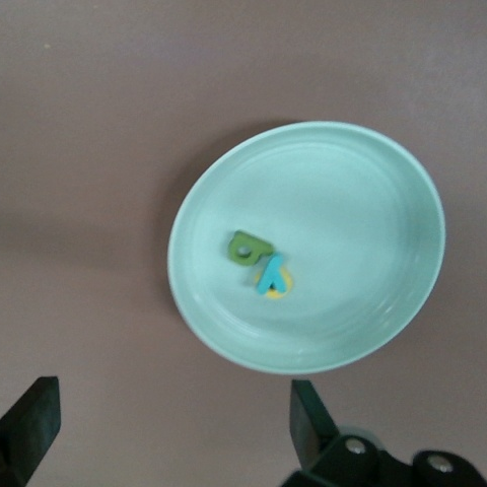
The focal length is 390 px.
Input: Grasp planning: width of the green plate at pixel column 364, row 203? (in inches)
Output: approximately 7.8 inches
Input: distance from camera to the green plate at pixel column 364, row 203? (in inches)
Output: approximately 11.3 inches
